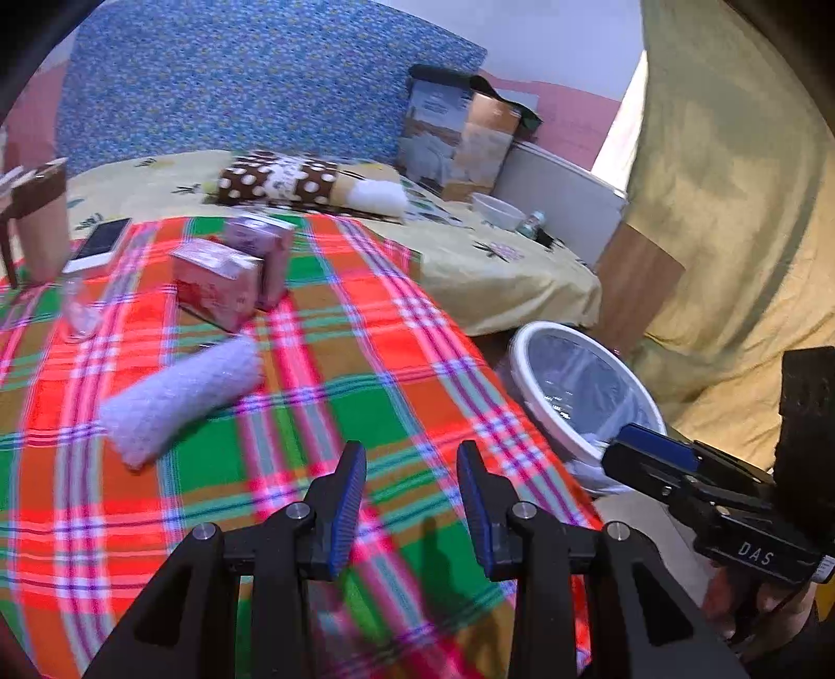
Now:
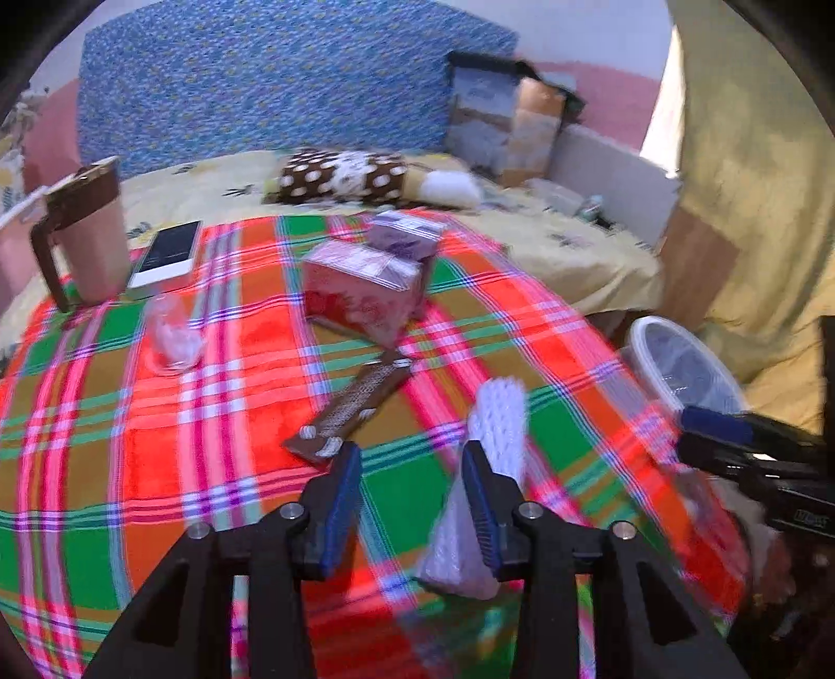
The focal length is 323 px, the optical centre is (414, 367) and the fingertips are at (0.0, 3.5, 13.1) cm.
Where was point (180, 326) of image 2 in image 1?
[86, 305]
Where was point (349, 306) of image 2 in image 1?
[201, 294]
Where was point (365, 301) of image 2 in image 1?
[210, 289]
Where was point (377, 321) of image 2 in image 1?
[220, 307]
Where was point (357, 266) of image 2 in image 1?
[206, 259]
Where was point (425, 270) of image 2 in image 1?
[267, 265]
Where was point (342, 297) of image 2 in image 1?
[196, 286]
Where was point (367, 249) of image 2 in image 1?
[220, 246]
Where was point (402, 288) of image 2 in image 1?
[232, 277]
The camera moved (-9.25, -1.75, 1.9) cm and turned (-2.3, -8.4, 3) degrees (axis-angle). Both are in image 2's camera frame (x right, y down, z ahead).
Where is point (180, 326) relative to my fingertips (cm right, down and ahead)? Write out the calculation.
Match in image 1: (86, 305)
Lens distortion: too large to triangulate
Estimated depth ~ 16.8 cm
Right of the camera ~ -15.1 cm
Down from the camera ~ -2.6 cm
From the fingertips = (right, down, depth) - fingertips = (-15.1, -2.6, 16.8) - (0.0, 3.5, 13.1) = (-15.1, -6.1, 3.7) cm
If I closed now, would that point be between the fingertips? no
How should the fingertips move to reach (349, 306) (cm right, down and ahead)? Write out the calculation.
Match in image 1: (201, 294)
Lens distortion: too large to triangulate
Estimated depth ~ 20.6 cm
Right of the camera ~ -4.3 cm
Down from the camera ~ -3.9 cm
From the fingertips = (right, down, depth) - fingertips = (-4.3, -3.9, 20.6) - (0.0, 3.5, 13.1) = (-4.3, -7.4, 7.5) cm
If I closed now, would that point be between the fingertips? no
